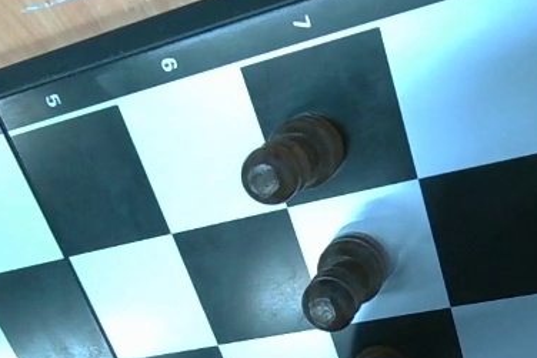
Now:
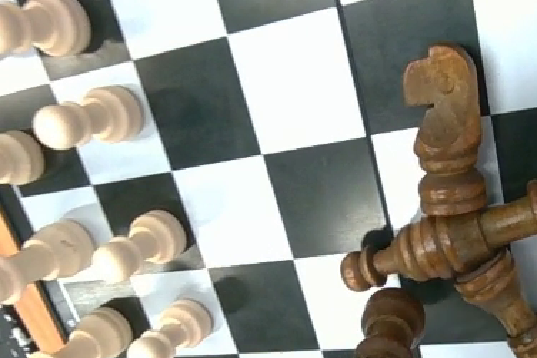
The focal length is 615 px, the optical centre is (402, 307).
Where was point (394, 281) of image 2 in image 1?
out of view
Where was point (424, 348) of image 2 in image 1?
out of view
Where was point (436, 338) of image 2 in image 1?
out of view
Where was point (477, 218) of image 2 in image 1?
out of view
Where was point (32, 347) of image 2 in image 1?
out of view
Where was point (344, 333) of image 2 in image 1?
out of view
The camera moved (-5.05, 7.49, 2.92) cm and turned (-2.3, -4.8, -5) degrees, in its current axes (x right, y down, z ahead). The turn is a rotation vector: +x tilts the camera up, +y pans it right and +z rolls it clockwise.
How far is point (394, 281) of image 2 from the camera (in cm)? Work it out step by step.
Same point in image 1: out of view, so can't triangulate
Depth ≈ 17.8 cm
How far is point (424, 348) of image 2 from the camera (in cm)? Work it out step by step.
Same point in image 1: out of view, so can't triangulate
Depth ≈ 18.5 cm
